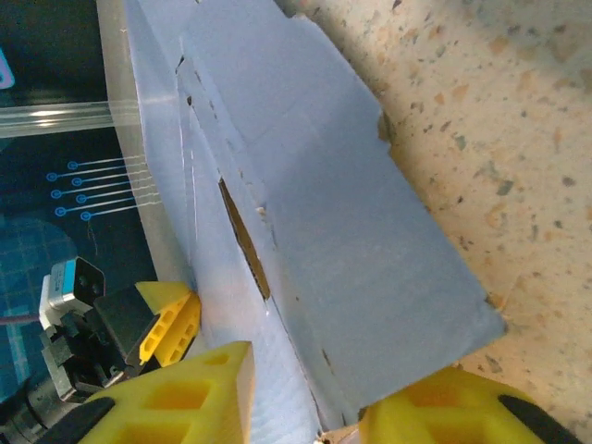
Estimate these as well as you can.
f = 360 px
(1) What's the straight distance from the surface at 366,135 over to the surface at 116,139?
[a] 822 millimeters
[b] 1467 millimeters
Solution: a
(2) What depth does the camera see the surface at 372,138 at?
[a] 76 millimeters
[b] 37 millimeters
Solution: a
(3) If you stretched a string from the surface at 32,33 straight to the surface at 177,324, how long would it be?
[a] 318 millimeters
[b] 553 millimeters
Solution: b
